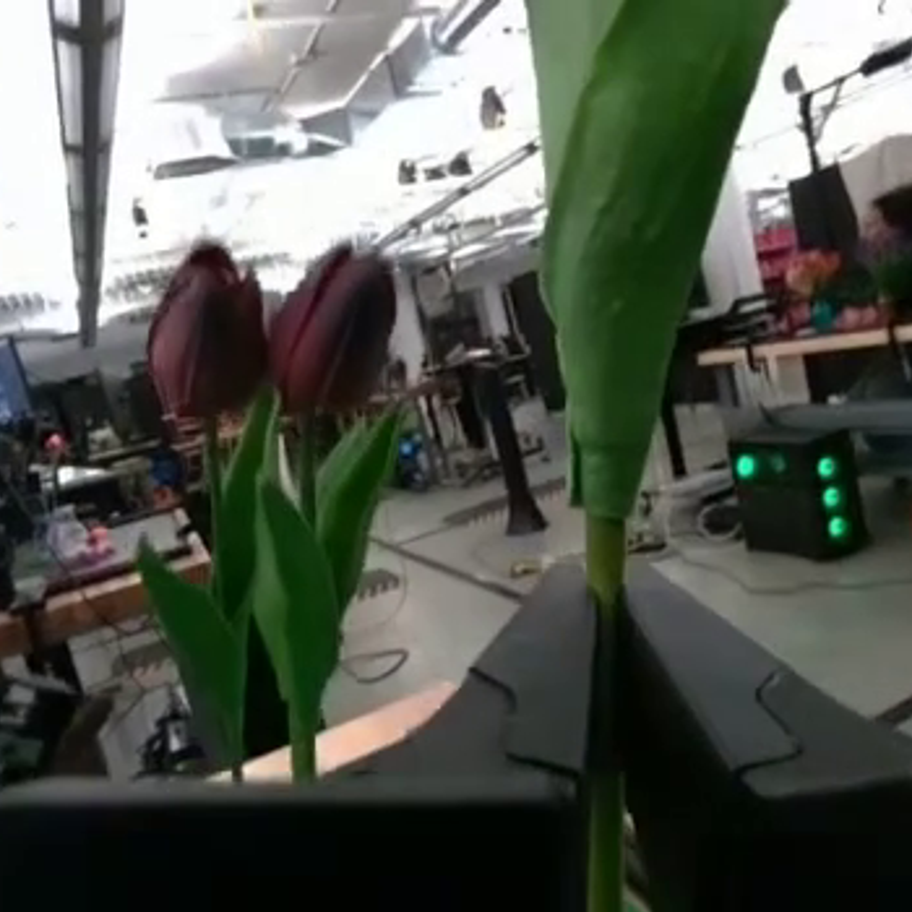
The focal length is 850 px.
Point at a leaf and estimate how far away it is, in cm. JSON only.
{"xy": [298, 613], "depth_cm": 25.5}
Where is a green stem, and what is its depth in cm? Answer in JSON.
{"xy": [603, 532], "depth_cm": 9.6}
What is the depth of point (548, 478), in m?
5.42
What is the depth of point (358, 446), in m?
0.26
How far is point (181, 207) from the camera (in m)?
4.76
